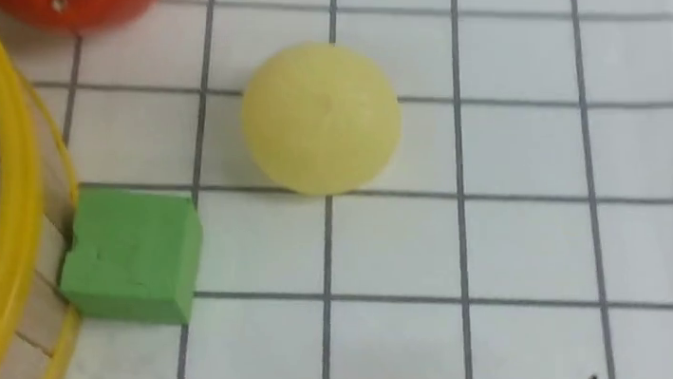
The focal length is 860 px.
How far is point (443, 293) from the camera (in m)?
0.301
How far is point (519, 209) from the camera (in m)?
0.313
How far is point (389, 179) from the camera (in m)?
0.317
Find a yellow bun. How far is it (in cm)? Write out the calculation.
Pixel: (321, 105)
Endpoints: (242, 118), (400, 118)
Apparent size = 400 - 242 = 158 px
True size ≈ 5.5 cm
Depth = focal length · true size / apparent size = 860 · 5.5 / 158 = 29.9 cm
